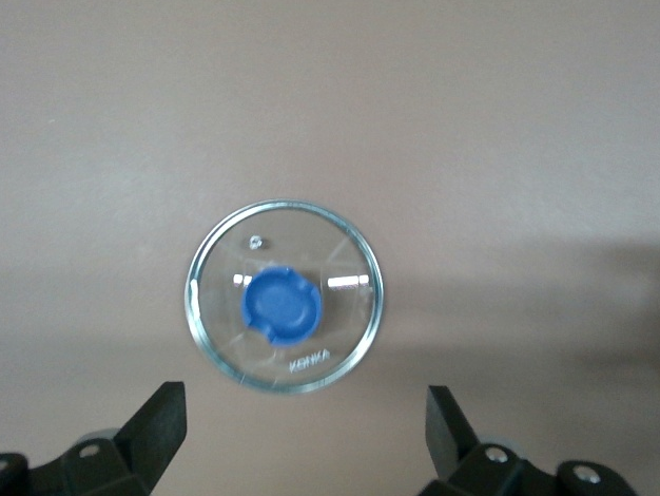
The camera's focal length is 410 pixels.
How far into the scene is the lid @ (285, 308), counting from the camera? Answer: About 0.315 m.
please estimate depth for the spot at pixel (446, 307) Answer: Roughly 0.376 m from the viewpoint.
